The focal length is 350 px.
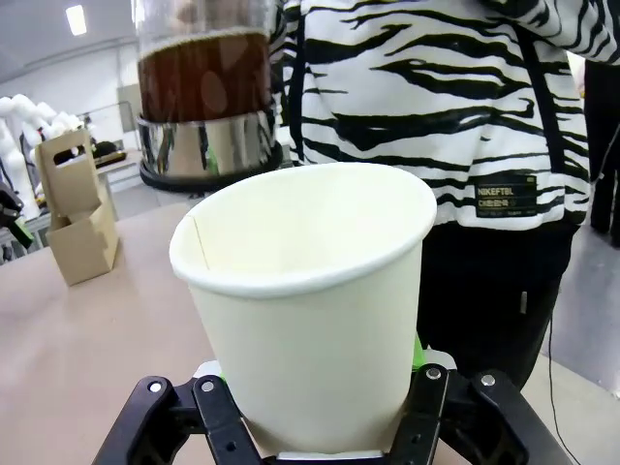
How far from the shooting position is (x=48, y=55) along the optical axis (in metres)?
3.843

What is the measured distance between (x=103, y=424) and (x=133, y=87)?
6.384 meters

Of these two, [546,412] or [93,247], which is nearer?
[93,247]

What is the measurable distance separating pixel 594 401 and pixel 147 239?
59.14 inches

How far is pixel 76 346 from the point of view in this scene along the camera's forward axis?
322 mm

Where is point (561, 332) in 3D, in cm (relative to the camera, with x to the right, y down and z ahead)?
(113.9, 41.5, 127.7)

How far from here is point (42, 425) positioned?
21.3 centimetres

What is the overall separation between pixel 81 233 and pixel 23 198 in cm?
170.4

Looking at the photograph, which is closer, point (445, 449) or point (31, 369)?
point (445, 449)

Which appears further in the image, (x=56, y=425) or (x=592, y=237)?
(x=592, y=237)

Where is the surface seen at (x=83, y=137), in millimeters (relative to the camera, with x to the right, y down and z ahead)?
(-378, -174, 486)

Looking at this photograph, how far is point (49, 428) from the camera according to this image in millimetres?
212

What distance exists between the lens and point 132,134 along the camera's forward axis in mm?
5376

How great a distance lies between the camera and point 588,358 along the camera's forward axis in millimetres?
1087

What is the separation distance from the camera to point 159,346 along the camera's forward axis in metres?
0.318

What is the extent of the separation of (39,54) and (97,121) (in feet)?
5.438

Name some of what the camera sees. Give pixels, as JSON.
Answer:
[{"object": "cup", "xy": [310, 291]}, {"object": "carrier", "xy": [82, 218]}]

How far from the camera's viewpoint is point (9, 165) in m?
1.380
